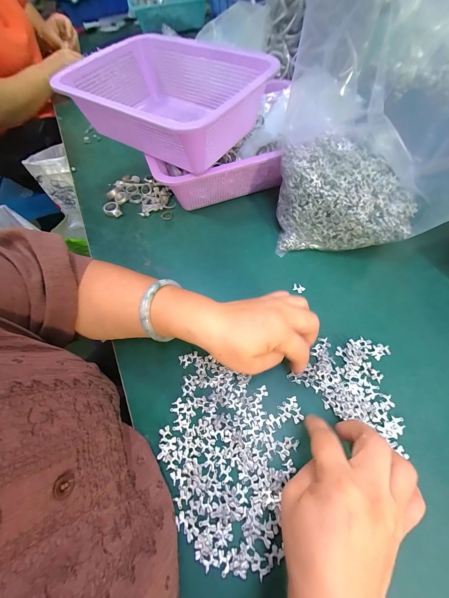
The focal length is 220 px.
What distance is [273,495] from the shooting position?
204 mm

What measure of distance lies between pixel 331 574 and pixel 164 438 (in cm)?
16.1

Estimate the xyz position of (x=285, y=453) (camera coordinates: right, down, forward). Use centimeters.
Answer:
(6.0, 15.3, 22.0)

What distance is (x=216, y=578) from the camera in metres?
0.18

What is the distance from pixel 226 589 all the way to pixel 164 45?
2.069ft

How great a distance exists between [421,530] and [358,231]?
29.4cm

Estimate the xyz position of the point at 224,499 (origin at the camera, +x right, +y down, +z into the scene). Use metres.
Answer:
(0.000, 0.186, 0.206)

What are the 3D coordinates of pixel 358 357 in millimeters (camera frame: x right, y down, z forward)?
(153, 67, 255)

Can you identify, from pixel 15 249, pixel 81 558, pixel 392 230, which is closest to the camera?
pixel 81 558

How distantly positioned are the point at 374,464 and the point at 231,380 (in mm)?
139

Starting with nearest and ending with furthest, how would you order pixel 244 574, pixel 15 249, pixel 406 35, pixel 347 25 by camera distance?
pixel 244 574
pixel 15 249
pixel 347 25
pixel 406 35

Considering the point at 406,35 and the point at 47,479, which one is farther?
the point at 406,35

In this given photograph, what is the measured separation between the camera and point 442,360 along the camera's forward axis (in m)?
0.26

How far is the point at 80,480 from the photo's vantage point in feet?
0.51

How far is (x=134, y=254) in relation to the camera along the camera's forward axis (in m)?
0.34

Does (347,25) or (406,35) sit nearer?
(347,25)

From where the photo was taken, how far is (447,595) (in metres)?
0.17

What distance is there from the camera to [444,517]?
0.19 meters

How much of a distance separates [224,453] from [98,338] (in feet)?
0.62

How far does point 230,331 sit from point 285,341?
48 millimetres

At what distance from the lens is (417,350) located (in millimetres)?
262

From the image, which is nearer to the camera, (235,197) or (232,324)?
(232,324)

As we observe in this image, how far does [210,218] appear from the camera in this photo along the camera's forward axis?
0.38m
